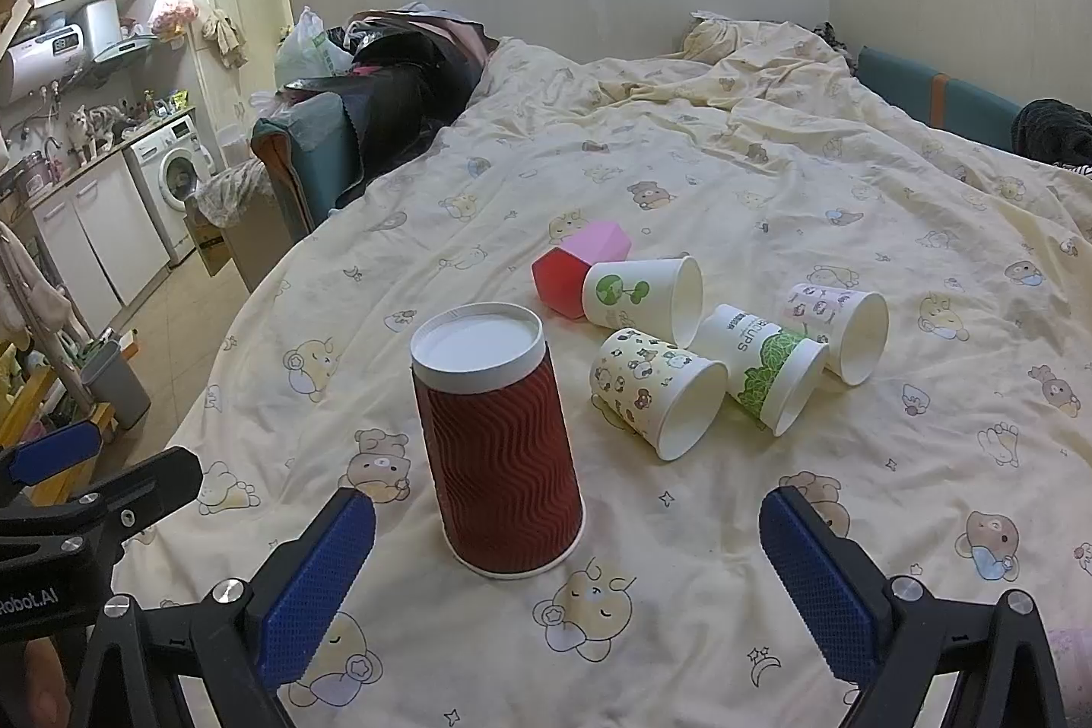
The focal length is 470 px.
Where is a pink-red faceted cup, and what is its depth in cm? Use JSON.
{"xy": [579, 268], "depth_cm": 38.0}
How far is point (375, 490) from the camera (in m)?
0.28
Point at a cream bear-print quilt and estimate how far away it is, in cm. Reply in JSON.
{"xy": [928, 233], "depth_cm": 44.6}
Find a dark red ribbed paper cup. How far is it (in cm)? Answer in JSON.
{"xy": [499, 446], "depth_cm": 19.2}
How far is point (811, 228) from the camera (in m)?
0.46
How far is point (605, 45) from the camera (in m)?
1.36
